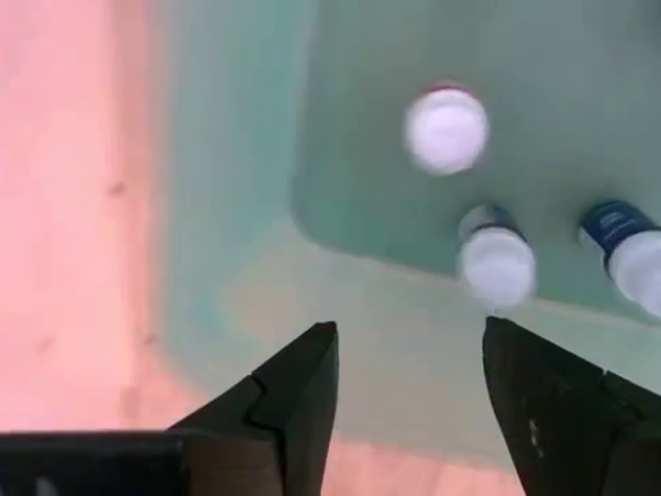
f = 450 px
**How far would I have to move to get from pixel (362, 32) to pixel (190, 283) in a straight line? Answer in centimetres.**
11.1 cm

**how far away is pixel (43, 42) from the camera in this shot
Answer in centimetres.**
14.5 cm

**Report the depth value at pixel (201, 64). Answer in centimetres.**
14.0 cm

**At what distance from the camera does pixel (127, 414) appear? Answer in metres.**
0.221 m

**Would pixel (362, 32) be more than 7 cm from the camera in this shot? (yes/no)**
Yes

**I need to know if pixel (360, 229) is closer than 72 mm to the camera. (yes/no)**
No

